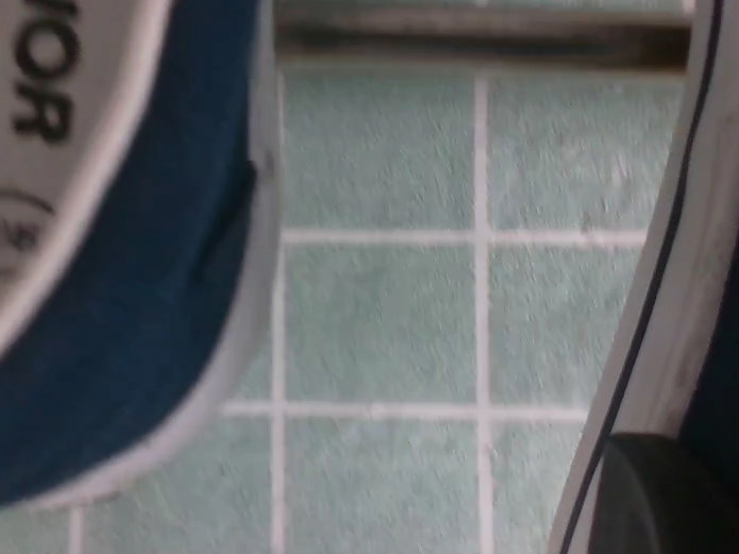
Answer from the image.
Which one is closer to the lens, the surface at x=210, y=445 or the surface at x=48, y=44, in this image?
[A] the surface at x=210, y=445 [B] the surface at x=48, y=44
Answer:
[B] the surface at x=48, y=44
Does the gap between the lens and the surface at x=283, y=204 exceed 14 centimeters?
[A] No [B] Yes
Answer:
[B] Yes
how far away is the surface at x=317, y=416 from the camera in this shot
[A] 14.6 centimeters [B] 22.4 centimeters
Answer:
[B] 22.4 centimeters
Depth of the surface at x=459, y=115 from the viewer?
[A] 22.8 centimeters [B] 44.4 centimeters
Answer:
[A] 22.8 centimeters
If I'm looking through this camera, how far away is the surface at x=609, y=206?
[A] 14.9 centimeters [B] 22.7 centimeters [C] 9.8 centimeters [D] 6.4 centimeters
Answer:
[B] 22.7 centimeters
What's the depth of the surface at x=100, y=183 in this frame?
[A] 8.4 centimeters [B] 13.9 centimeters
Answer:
[A] 8.4 centimeters
